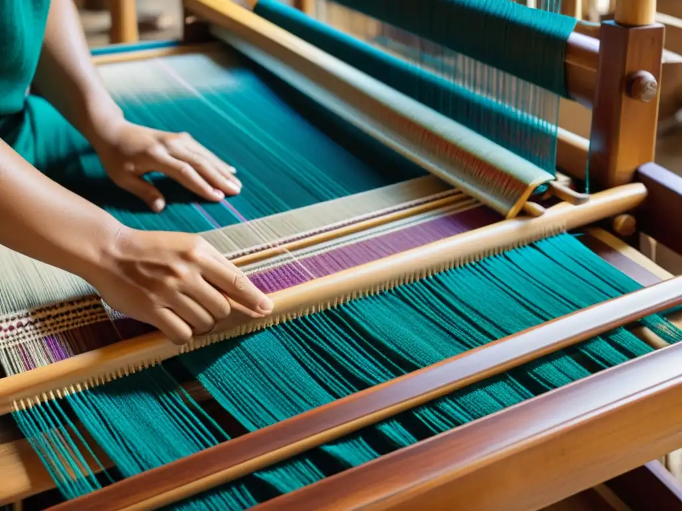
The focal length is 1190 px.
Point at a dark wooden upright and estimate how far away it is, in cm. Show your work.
Location: (625, 102)
Endpoints: (614, 185), (634, 20)
Size in pixels = sqrt((634 - 614)^2 + (185 - 20)^2) = 166 px
Real size ≈ 20.0 cm
Depth = focal length * real size / size in pixels = 1190 * 20.0 / 166 = 143.4 cm
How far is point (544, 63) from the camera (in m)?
1.481
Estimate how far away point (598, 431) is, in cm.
114.0
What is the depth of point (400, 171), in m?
1.635
